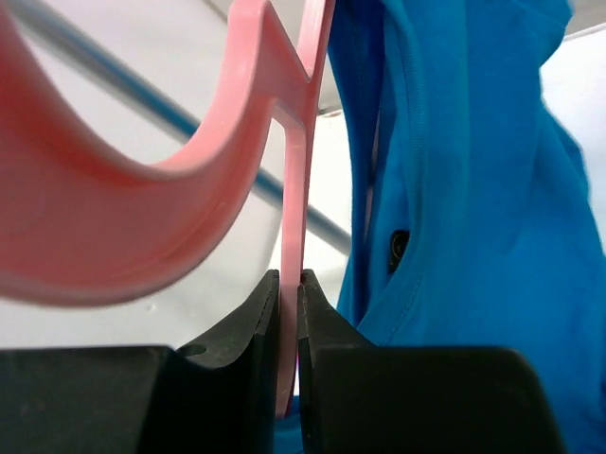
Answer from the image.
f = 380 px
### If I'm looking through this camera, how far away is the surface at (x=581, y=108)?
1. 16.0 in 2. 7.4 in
1. 16.0 in

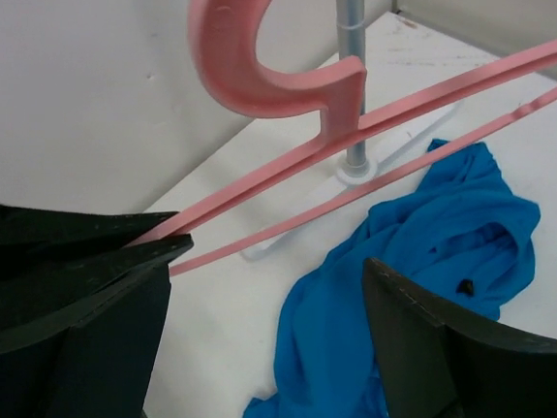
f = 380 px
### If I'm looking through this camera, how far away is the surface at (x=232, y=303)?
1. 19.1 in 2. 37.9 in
1. 19.1 in

